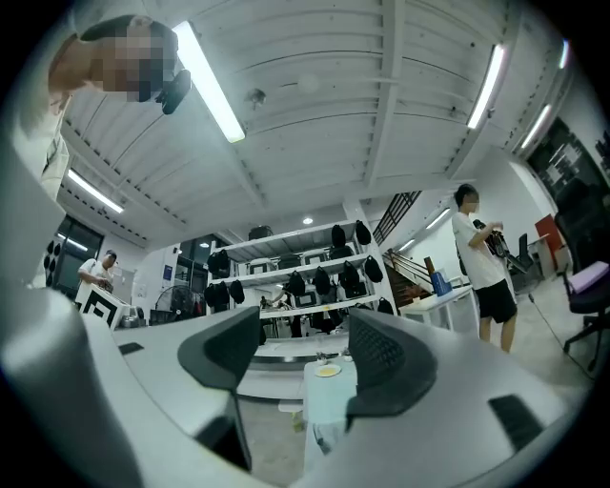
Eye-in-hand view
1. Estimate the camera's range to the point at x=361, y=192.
That's 94.4 inches.
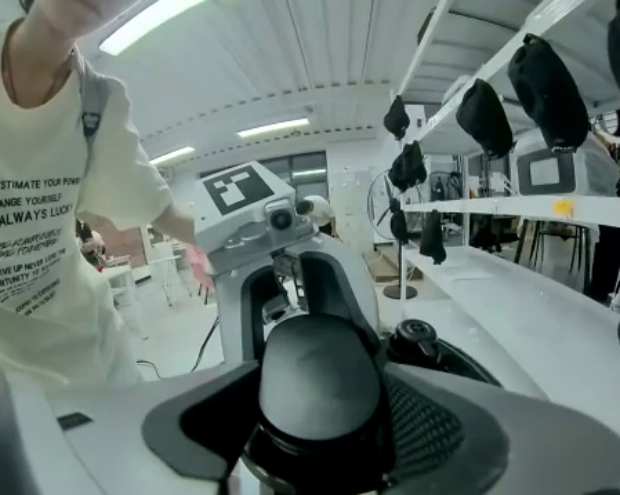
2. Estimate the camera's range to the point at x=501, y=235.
That's 65.6 inches.
